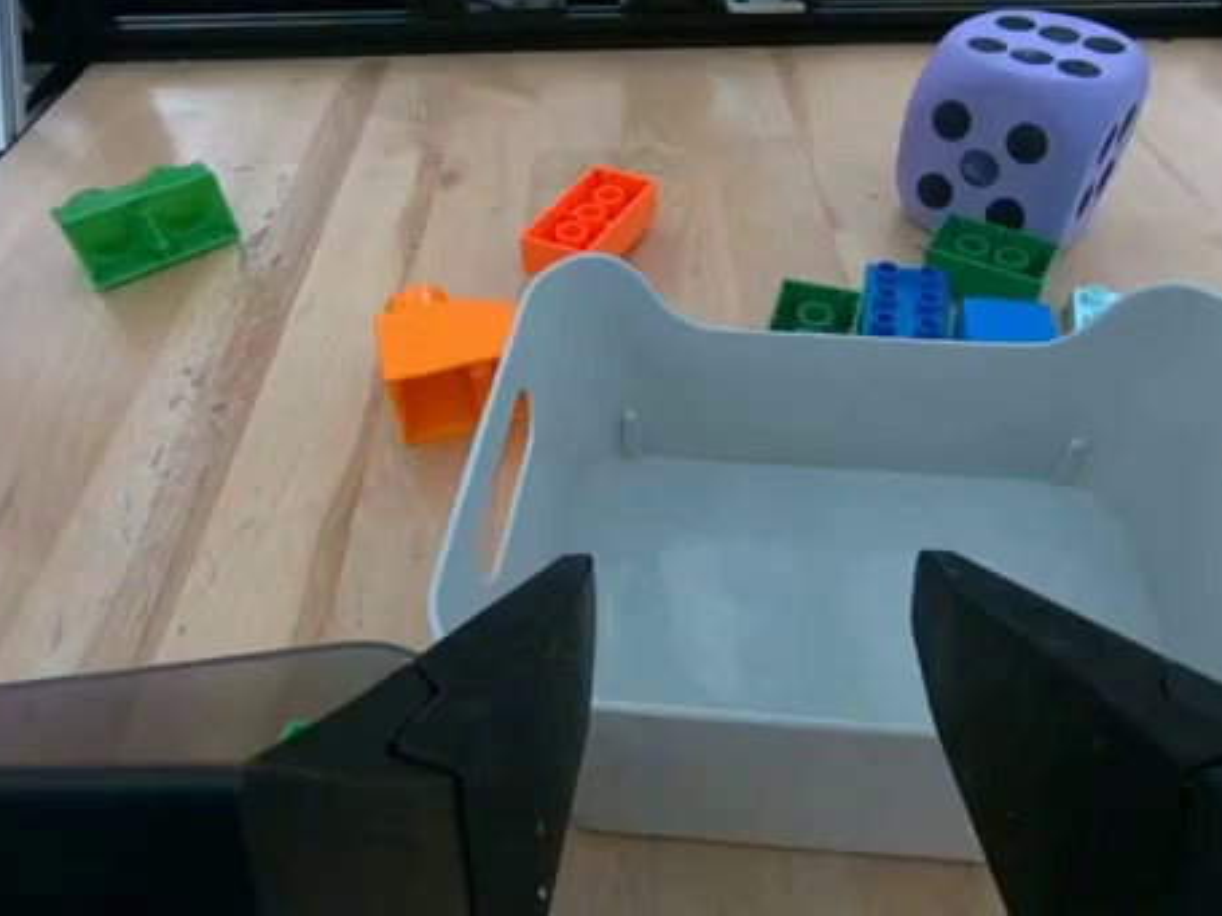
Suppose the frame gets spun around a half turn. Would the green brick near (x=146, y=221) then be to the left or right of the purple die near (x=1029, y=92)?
Right

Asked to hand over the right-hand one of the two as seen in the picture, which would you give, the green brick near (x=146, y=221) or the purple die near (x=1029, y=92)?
The purple die

